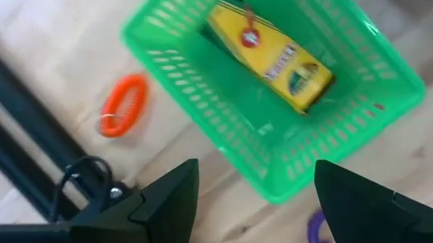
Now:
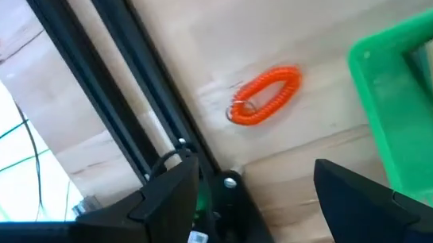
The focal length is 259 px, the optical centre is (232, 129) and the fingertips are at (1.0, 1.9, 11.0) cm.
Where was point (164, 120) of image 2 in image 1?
[53, 156]
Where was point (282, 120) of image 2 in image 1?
[148, 122]
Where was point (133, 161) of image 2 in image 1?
[36, 203]
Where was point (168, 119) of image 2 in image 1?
[56, 154]
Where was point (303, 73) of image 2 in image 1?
[147, 76]
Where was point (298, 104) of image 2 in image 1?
[154, 105]
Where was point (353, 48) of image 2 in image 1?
[124, 29]
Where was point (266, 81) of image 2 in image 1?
[122, 90]
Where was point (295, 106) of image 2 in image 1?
[152, 107]
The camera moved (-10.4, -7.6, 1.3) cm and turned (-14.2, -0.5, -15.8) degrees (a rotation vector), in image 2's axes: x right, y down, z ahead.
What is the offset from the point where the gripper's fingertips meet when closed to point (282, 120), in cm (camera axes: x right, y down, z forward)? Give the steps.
In image 1: (148, 122)
Lens distortion: small
With the camera's turn undone = (148, 122) rotated by (14.2, 0.5, 15.8) degrees = (161, 33)
Shift in x = 161 - 282 = -121 px
Pixels from centre = 161 - 232 = -71 px
Depth = (focal length × move right - pixels from centre × move ahead) / shift = (259 × (-10.4) - (-71) × 1.3) / (-121) = (-2693.6 - (-92.3)) / (-121) = -2601.3 / (-121) = 21.5 cm
Right of the camera = (x - centre x) × depth / focal length = (282 - 232) × 21.5 / 259 = 4.2 cm
Down from the camera = (y - centre y) × depth / focal length = (120 - 129) × 21.5 / 259 = -0.7 cm
Offset = (right, down, depth) - fingertips = (4.2, -0.7, 21.5) - (1.0, 1.9, 11.0) = (3.2, -2.6, 10.5) cm
Between the fingers? no
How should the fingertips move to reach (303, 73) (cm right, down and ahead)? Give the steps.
In image 1: (147, 76)
Lens distortion: small
With the camera's turn undone = (147, 76) rotated by (14.2, 0.5, 15.8) degrees = (170, -19)
Shift in x = 170 - 303 = -133 px
Pixels from centre = 170 - 232 = -62 px
Depth = (focal length × move right - pixels from centre × move ahead) / shift = (259 × (-10.4) - (-62) × 1.3) / (-133) = (-2693.6 - (-80.6)) / (-133) = -2613 / (-133) = 19.6 cm
Right of the camera = (x - centre x) × depth / focal length = (303 - 232) × 19.6 / 259 = 5.4 cm
Down from the camera = (y - centre y) × depth / focal length = (73 - 129) × 19.6 / 259 = -4.2 cm
Offset = (right, down, depth) - fingertips = (5.4, -4.2, 19.6) - (1.0, 1.9, 11.0) = (4.4, -6.1, 8.6) cm
Between the fingers? no
